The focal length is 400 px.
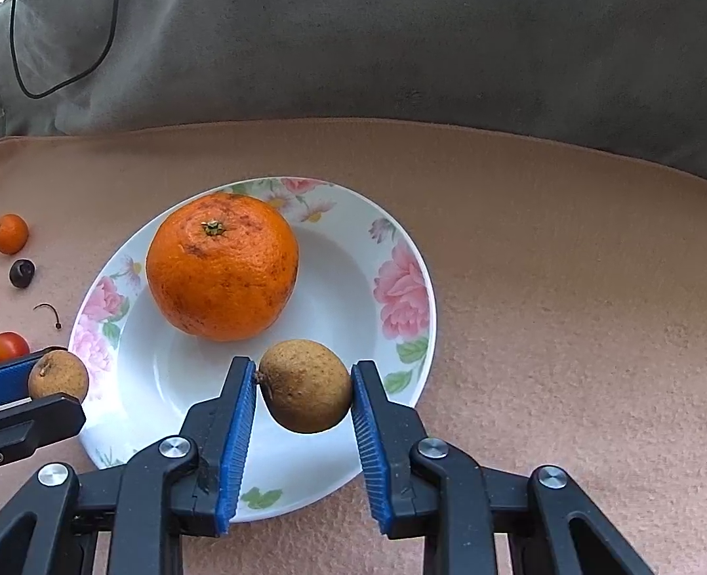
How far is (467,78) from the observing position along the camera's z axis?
8.42 inches

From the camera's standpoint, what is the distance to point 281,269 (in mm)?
170

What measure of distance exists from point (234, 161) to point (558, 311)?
23.0 centimetres

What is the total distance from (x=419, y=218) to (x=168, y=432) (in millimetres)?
169

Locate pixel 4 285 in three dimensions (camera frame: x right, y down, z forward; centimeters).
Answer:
(-29.2, 0.2, 24.8)

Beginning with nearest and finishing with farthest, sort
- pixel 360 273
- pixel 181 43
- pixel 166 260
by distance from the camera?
pixel 166 260 < pixel 360 273 < pixel 181 43

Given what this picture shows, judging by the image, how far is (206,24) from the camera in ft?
0.664

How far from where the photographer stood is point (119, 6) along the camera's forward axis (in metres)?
0.203

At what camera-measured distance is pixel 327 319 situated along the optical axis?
7.59 inches

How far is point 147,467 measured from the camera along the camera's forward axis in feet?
0.220

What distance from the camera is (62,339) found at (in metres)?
0.210

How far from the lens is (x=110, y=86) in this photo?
26.5 centimetres

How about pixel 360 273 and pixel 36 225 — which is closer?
pixel 360 273

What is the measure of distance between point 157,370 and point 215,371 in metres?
0.032

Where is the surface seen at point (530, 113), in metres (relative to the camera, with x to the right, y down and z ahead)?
(0.116, -0.107, 0.222)

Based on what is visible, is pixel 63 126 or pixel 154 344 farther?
pixel 63 126

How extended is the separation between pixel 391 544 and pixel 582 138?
253 millimetres

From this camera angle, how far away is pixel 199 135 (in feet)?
0.953

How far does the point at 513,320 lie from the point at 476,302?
0.068 ft

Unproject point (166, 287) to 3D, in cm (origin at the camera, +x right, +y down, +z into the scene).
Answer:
(-7.9, 0.0, 15.9)

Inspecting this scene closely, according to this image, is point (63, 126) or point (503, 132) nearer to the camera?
point (503, 132)

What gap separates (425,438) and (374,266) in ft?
0.366

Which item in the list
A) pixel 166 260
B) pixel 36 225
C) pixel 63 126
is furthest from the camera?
pixel 63 126
